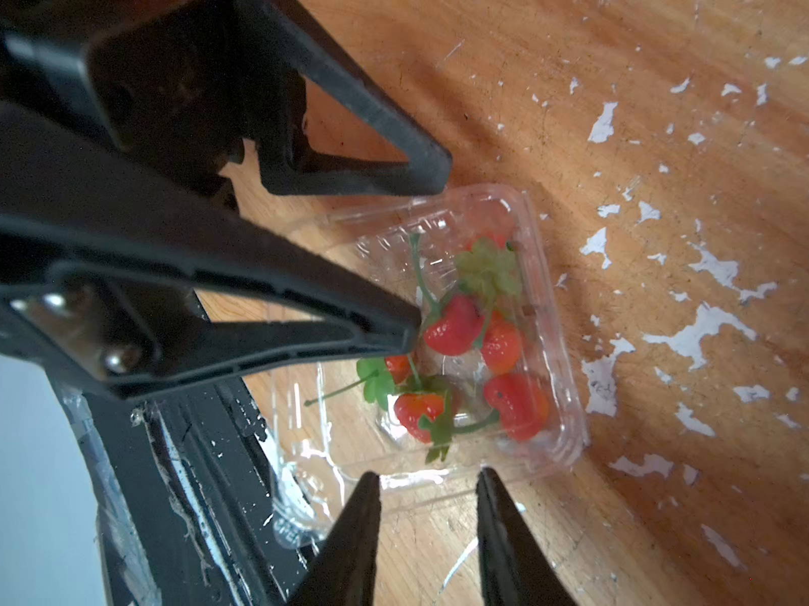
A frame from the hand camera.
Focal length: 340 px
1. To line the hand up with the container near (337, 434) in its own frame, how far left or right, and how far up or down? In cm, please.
Left by 5.1 centimeters, down by 5.1 centimeters
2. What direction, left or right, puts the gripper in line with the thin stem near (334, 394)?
Left
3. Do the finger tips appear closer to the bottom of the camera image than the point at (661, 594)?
No
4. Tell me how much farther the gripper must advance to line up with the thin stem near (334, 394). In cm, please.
7.8 centimeters
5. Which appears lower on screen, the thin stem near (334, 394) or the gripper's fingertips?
The gripper's fingertips
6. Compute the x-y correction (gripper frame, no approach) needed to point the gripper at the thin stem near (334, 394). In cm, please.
Left by 5.3 centimeters, down by 3.6 centimeters
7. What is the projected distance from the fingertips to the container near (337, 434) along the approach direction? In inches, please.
2.6 inches
